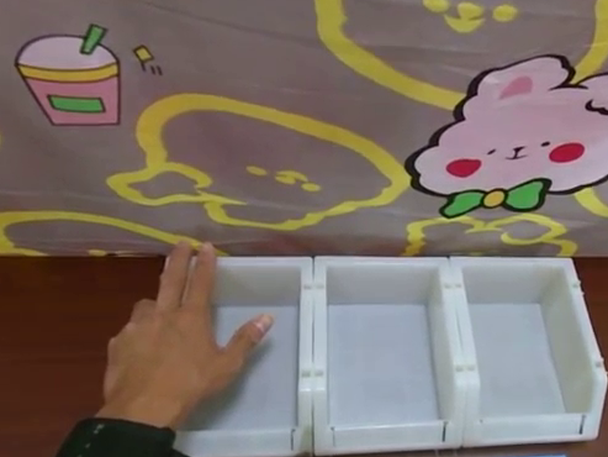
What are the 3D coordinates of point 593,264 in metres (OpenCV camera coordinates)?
(0.337, 0.043, 0.642)

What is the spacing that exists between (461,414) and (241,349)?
18.3 cm

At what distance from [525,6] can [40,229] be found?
46.2 centimetres

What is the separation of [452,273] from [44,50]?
0.332 metres

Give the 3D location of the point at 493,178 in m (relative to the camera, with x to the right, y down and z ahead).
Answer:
(0.160, -0.049, 0.494)

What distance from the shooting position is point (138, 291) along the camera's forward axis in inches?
26.43

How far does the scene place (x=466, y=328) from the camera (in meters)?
0.472

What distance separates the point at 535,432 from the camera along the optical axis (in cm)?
45.3

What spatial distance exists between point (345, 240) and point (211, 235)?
0.128 m

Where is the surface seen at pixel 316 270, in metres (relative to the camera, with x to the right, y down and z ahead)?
(0.011, 0.040, 0.522)

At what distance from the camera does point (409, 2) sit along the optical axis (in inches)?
13.90

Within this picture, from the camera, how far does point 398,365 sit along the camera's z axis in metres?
0.537

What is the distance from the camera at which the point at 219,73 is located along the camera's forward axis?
420 mm

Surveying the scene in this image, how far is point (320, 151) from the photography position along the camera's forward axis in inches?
18.91

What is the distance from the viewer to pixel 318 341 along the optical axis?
47.5 centimetres

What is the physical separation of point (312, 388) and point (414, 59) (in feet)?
0.877

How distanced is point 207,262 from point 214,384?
12.8cm

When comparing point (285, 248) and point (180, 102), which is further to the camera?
point (285, 248)

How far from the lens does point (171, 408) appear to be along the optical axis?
40.3cm
